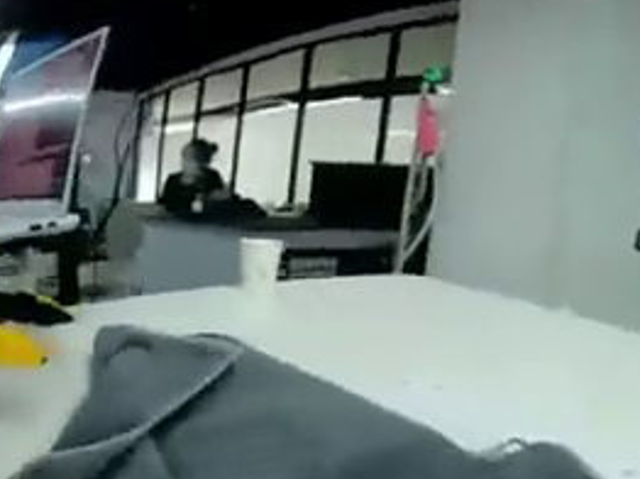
Which lies at a shorter distance from the camera: point (443, 1) or point (384, 101)? Use a full sentence. Weighing point (443, 1) against point (384, 101) for camera distance, the nearer is point (443, 1).
Which lies at a shorter distance from the camera: point (59, 314) or point (594, 267)? Use a full sentence. Weighing point (59, 314) against point (594, 267) for camera distance, the nearer is point (59, 314).
Which lies at a shorter distance from the camera: point (350, 252) or point (257, 157)? Use a full sentence. Weighing point (350, 252) against point (257, 157) for camera distance, the nearer is point (350, 252).
What's the camera's distance to point (355, 18)? A rough figure will do. Use a full sentence. Relative to the camera, point (355, 18) sits at a depth of 422 centimetres.
What's the length of the vector from point (443, 1) to point (59, 314)? A rough figure will do. Use a full sentence. The 3D distance between point (443, 1) and point (59, 314) comes to 382 centimetres.
